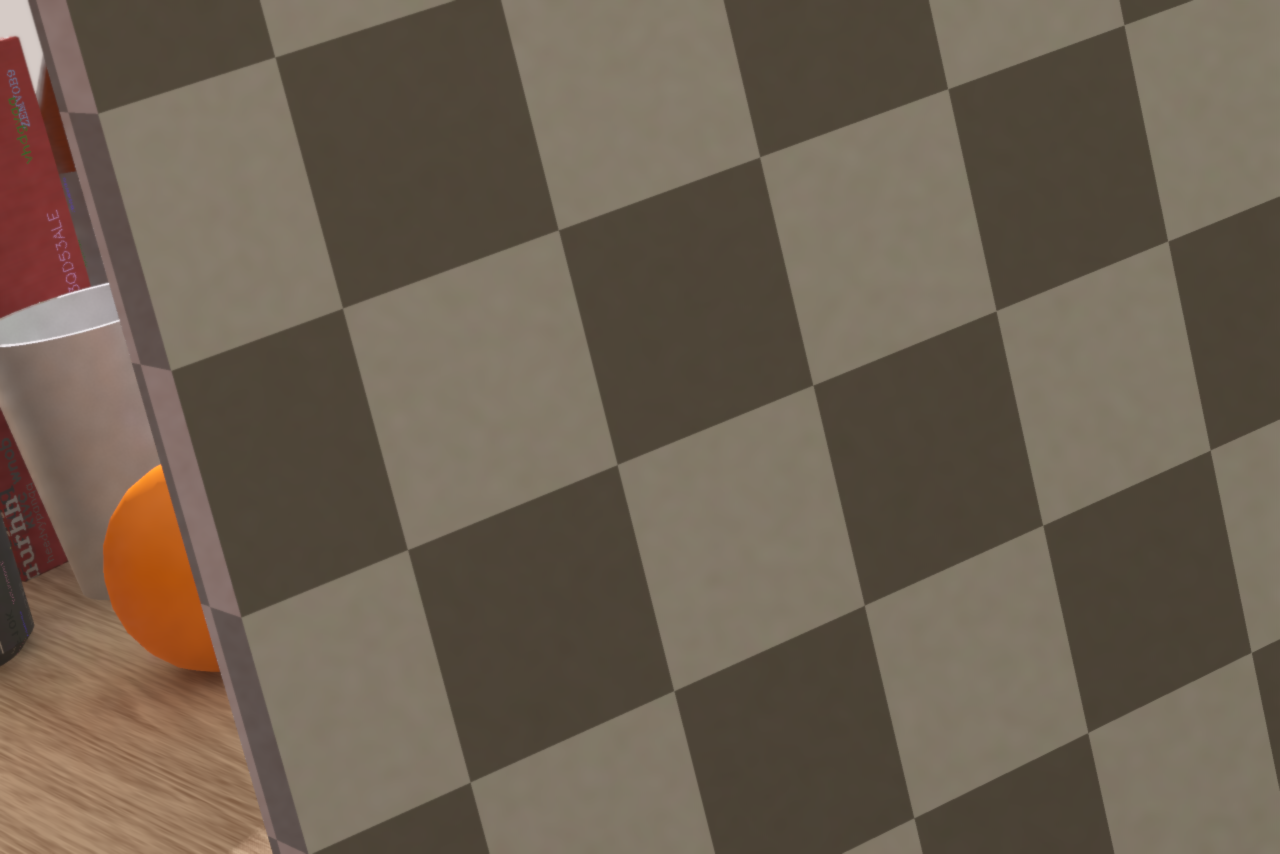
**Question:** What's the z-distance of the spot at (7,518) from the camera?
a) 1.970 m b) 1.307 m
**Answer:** b

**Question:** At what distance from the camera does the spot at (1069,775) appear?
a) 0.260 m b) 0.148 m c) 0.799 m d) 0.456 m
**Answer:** c

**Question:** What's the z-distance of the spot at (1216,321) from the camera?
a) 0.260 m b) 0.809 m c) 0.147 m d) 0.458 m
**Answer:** b

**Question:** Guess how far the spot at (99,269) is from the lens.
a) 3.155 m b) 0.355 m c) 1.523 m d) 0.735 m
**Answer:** c

